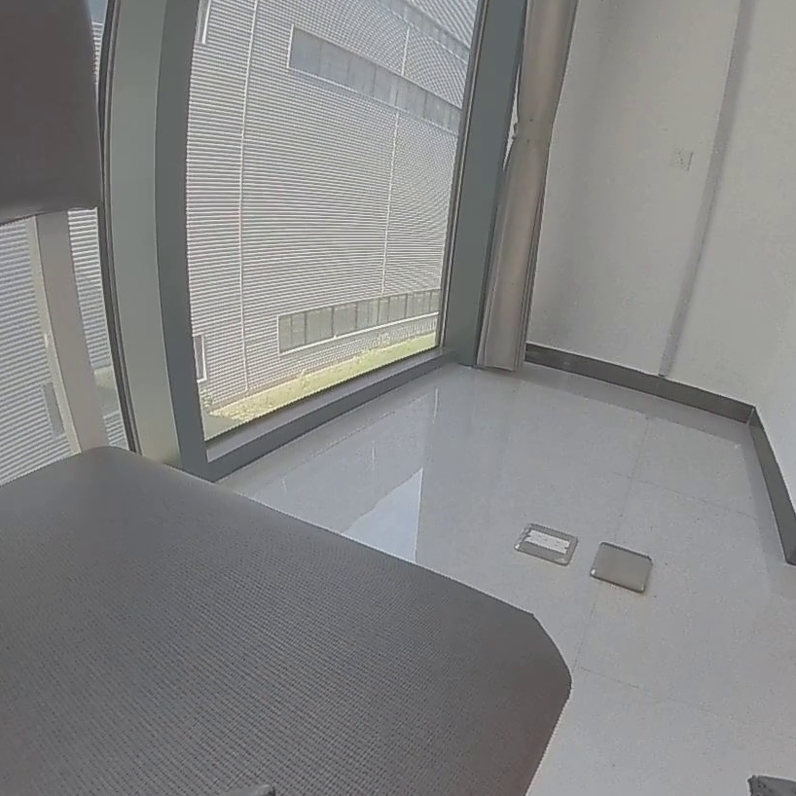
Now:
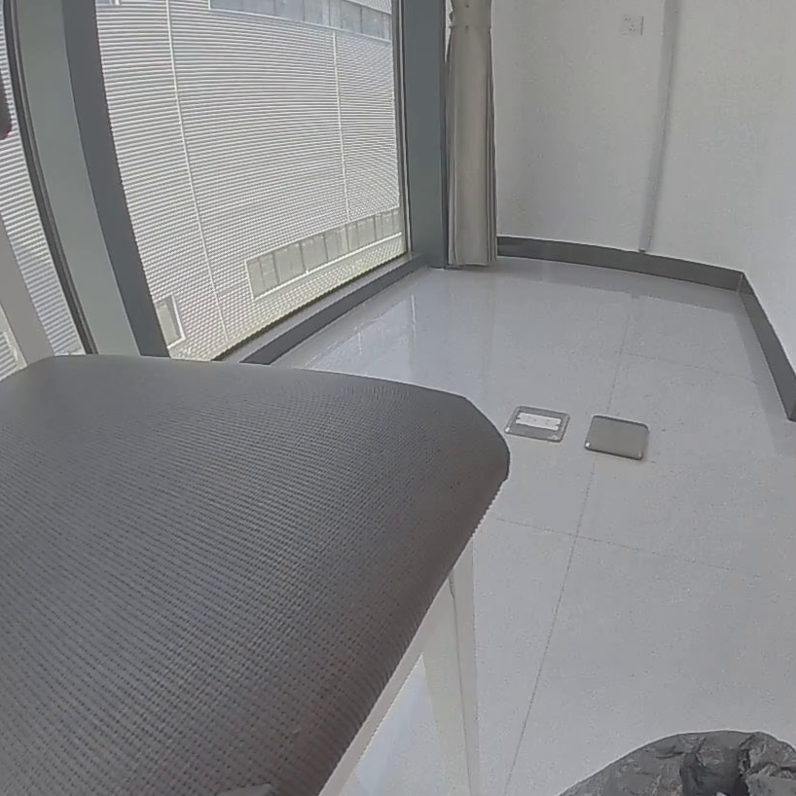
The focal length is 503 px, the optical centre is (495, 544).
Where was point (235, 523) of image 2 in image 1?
[335, 748]
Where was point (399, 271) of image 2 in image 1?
[428, 364]
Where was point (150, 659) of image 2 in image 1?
out of view
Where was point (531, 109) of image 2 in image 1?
[576, 227]
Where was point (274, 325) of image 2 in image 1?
[303, 401]
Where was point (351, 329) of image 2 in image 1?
[374, 416]
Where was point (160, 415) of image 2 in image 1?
[238, 582]
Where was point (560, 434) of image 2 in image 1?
[568, 558]
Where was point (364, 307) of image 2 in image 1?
[391, 395]
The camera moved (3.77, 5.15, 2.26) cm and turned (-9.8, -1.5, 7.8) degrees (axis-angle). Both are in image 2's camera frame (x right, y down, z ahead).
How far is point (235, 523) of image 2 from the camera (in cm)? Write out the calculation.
In image 1: (335, 748)
Lens distortion: too large to triangulate
Depth ≈ 13.9 cm
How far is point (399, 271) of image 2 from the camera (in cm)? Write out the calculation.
In image 1: (428, 364)
Lens distortion: too large to triangulate
Depth ≈ 176.7 cm
